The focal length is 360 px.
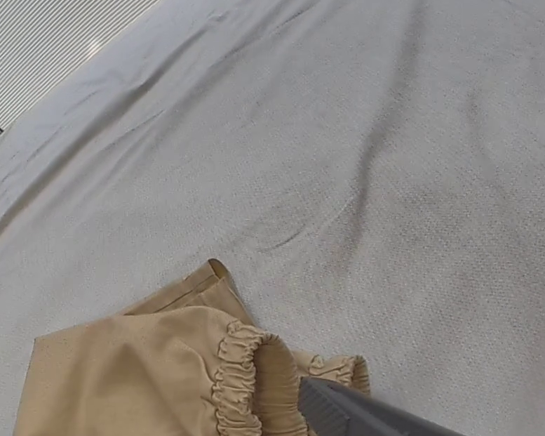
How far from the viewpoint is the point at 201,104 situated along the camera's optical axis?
439 mm

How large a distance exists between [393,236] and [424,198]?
3.3 cm

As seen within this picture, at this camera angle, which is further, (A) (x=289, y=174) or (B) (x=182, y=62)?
(B) (x=182, y=62)

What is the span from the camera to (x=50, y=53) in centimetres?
102.1

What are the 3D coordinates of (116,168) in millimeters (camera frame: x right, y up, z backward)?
(-204, 66, -449)

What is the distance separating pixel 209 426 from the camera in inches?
6.85

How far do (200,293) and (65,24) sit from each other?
3.891 ft

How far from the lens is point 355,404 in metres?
0.09

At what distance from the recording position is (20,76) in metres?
1.02

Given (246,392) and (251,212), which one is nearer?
(246,392)

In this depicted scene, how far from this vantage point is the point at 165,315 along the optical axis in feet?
0.72

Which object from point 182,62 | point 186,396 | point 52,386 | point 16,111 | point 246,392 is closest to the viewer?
point 246,392

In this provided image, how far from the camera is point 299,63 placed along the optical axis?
1.292ft

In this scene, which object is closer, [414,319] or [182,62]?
[414,319]

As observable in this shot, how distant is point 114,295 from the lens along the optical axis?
317 mm

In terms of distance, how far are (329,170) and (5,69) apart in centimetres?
128.4

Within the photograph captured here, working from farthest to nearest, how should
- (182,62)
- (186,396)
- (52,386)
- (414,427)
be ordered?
(182,62), (52,386), (186,396), (414,427)

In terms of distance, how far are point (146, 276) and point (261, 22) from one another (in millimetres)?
395

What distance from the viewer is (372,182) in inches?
10.64

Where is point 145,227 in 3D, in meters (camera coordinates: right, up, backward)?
(-0.126, -0.011, -0.352)

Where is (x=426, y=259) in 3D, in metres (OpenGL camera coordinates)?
(0.092, -0.024, -0.223)

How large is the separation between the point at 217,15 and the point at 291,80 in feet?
1.08

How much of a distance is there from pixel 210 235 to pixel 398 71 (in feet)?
0.71
